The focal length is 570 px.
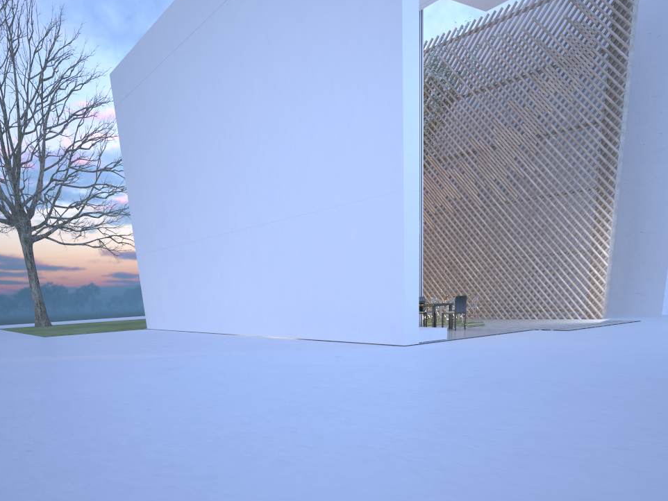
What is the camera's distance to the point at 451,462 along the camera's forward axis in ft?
5.79

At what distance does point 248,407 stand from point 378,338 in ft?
10.8

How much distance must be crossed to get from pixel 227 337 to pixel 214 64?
3370 millimetres

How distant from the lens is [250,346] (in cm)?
660

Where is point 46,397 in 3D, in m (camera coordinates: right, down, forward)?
(-1.82, 0.87, 3.54)

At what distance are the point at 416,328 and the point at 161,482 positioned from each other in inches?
172

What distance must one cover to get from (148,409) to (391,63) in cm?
406

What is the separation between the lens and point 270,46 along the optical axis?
25.1 ft

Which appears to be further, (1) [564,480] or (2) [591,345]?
(2) [591,345]

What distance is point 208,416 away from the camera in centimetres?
271

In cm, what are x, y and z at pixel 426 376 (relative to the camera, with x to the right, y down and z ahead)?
(60, 76, 369)

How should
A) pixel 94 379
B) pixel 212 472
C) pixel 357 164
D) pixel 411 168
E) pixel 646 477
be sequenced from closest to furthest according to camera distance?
1. pixel 646 477
2. pixel 212 472
3. pixel 94 379
4. pixel 411 168
5. pixel 357 164

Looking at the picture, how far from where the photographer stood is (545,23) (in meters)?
10.7

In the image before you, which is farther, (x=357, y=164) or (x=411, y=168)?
(x=357, y=164)

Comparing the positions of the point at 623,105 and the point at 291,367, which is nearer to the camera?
the point at 291,367

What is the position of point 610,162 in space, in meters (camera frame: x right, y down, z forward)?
(3.59, -1.05, 8.48)

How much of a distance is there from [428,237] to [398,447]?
8.73 m

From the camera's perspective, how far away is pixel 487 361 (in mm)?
4272

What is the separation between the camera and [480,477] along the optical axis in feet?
5.24

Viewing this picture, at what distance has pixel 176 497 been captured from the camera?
60.7 inches

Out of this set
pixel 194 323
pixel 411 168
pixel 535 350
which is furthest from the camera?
pixel 194 323

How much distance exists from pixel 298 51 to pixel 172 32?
3.32 metres

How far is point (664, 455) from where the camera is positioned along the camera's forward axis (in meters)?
1.74
